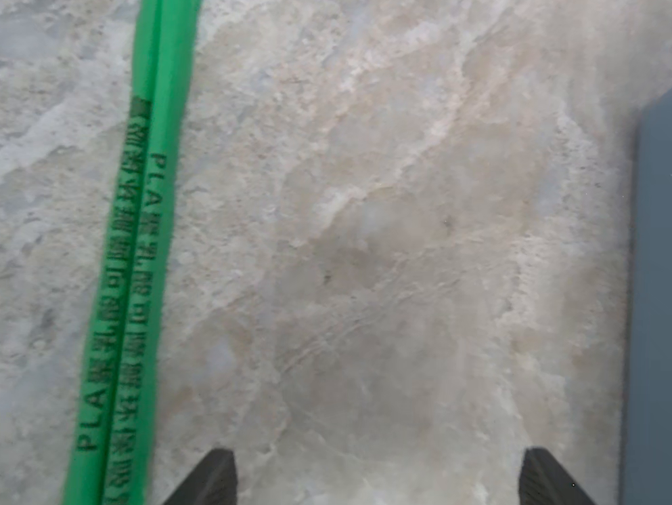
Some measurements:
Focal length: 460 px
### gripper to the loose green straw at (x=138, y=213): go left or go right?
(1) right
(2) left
2

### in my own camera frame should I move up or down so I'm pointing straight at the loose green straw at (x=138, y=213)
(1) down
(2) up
2

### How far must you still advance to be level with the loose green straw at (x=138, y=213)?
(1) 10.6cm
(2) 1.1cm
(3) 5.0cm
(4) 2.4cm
3

